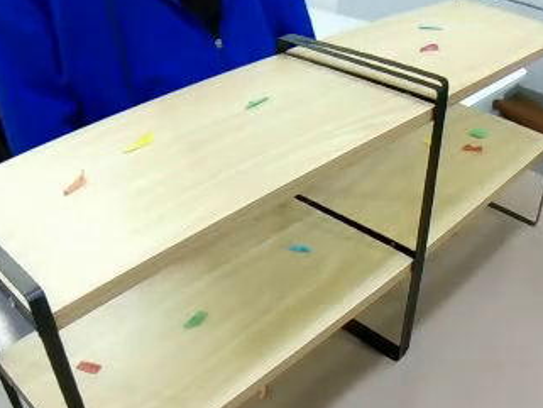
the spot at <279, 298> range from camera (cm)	60.4
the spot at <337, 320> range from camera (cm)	57.8
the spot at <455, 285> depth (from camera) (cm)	85.7
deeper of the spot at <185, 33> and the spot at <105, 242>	spot at <185, 33>
